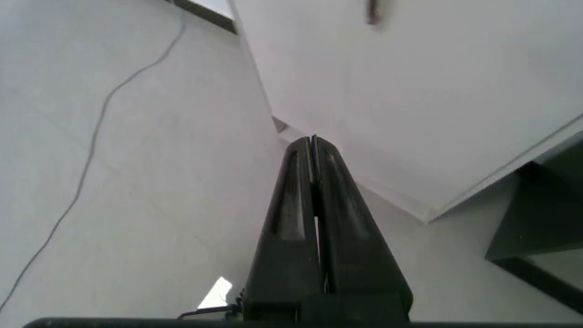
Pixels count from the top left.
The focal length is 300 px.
how far is pixel (495, 154) from pixel (574, 100) in real life
Measure in inches.
5.6

How far is pixel (385, 227) to pixel (485, 197) (inches)?
10.4

How much larger is the depth of pixel (495, 154) than that of pixel (574, 100) (inches)?
5.2

In this picture, how far from the camera is pixel (432, 210) (inches)?
27.8

Along the viewing direction, how far away is pixel (496, 171) (inches)?
17.7

From this vantage point, how far off is pixel (485, 197) (inches)?
30.4

What is the distance between the camera and pixel (405, 212) (inches)?
31.2

What's the range from the camera to pixel (385, 227) (inches)?
30.8

